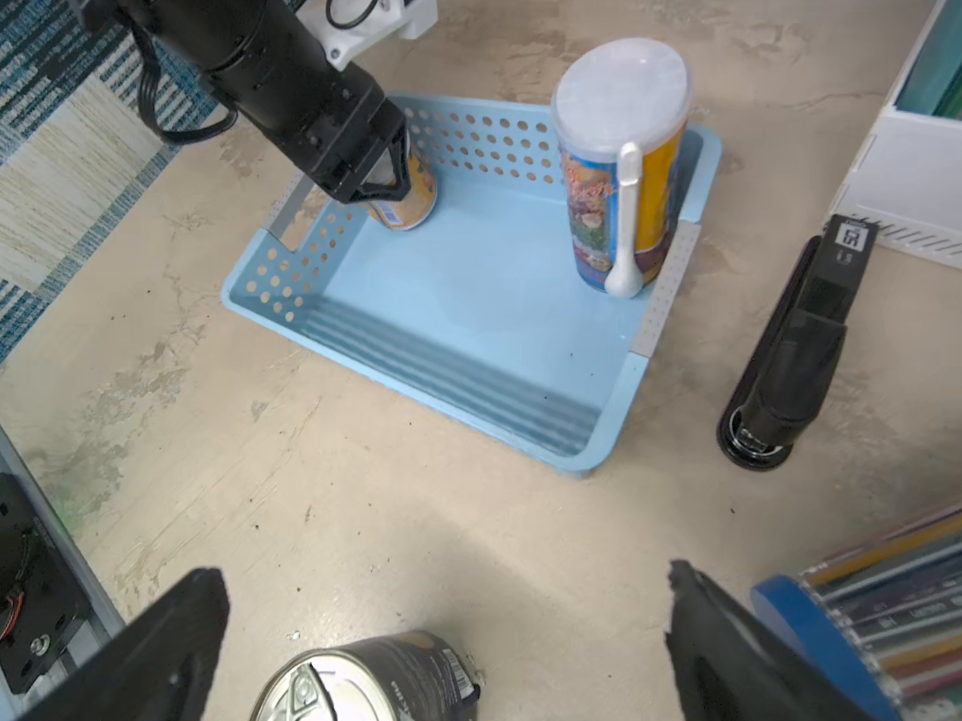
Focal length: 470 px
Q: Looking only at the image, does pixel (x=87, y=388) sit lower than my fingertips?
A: No.
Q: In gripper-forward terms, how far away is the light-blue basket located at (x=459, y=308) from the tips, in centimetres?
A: Something like 29cm.
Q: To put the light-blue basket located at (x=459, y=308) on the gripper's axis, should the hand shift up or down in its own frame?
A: Move the gripper down.
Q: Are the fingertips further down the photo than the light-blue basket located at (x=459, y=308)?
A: Yes.
